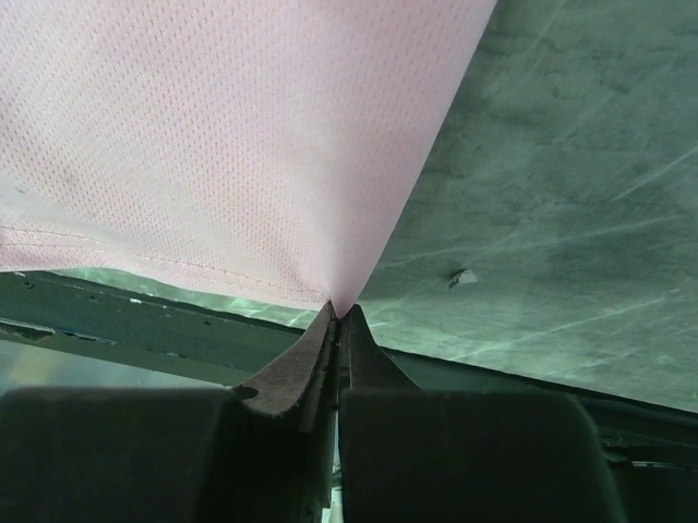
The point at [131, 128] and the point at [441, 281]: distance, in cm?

~10 cm.

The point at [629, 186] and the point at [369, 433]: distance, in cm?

~9 cm.

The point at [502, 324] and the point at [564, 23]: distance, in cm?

~11 cm.

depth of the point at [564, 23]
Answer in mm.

~65 mm.

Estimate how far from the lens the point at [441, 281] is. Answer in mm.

~138 mm.

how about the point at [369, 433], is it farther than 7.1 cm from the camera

Nope.

